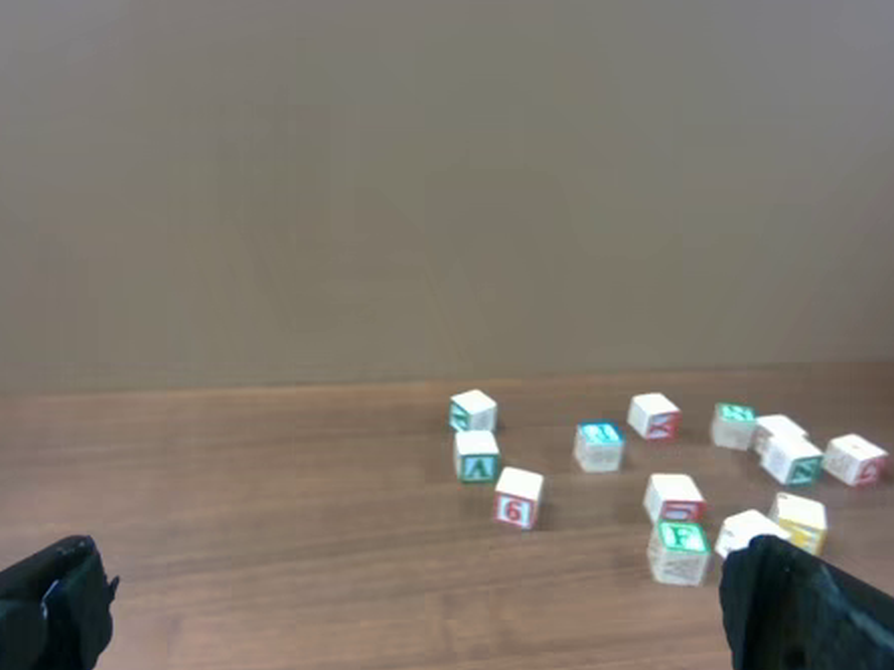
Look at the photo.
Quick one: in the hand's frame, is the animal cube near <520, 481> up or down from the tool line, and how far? Down by 23.7 cm.
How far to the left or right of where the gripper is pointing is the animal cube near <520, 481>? Right by 6.9 cm.
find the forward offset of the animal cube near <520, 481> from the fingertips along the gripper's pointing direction 32.0 cm.
